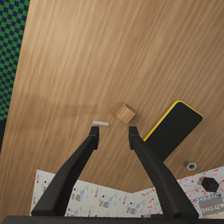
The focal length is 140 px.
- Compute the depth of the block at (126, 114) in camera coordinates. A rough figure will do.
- approximately 26 cm
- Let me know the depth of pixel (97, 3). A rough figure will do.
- approximately 23 cm
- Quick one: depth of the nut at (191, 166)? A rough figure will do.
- approximately 33 cm
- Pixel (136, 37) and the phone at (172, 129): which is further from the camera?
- the phone at (172, 129)
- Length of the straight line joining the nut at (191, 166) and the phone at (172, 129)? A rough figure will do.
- approximately 11 cm
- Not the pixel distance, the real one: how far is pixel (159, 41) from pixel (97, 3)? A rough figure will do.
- approximately 12 cm
